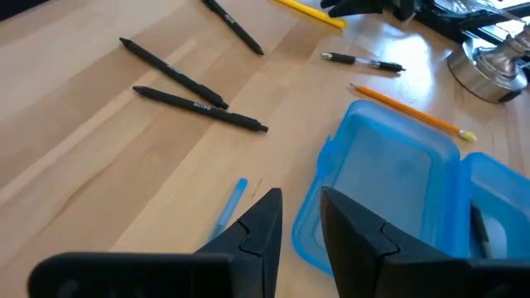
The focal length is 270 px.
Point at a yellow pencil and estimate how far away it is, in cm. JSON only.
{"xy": [466, 136], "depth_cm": 38.6}
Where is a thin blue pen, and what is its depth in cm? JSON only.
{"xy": [228, 209], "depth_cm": 24.0}
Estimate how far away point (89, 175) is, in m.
0.223
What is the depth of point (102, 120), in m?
0.251
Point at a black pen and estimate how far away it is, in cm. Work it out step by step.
Position in the image: (199, 89)
Edge pixels: (120, 40), (228, 107)
Size in the image = sqrt((228 - 120)^2 + (107 - 40)^2) = 127 px
Physical size ≈ 14.6 cm
Depth = focal length * physical size / size in the image = 270 * 14.6 / 127 = 31.0 cm
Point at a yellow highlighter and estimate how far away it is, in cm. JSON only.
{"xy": [319, 15], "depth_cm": 44.6}
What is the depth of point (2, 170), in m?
0.207
